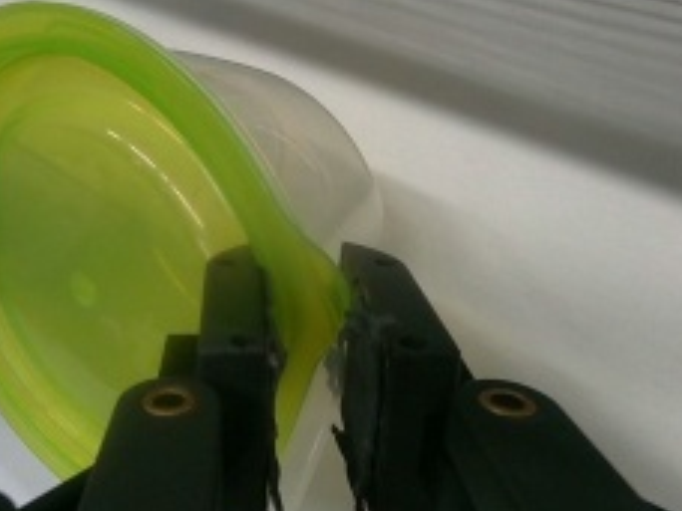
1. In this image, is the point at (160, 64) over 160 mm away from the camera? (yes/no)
No.
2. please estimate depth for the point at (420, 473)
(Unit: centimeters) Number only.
8.1
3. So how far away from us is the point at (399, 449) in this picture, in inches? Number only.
3.1
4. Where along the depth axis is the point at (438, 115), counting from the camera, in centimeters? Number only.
20.8
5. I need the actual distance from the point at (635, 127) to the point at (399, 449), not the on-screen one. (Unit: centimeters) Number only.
15.1
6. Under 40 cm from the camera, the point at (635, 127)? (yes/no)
Yes.
